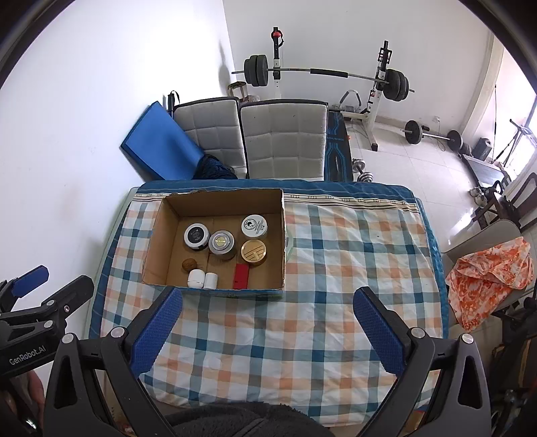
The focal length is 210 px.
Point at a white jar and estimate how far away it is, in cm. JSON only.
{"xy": [254, 226], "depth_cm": 53.2}
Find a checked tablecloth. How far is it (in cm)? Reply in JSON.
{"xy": [302, 319], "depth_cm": 43.5}
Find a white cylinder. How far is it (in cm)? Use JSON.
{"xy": [211, 280], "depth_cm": 48.7}
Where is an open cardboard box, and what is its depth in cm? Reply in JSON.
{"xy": [157, 232], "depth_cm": 50.7}
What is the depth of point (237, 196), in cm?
53.7
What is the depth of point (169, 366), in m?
0.389
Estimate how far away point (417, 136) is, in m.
1.558
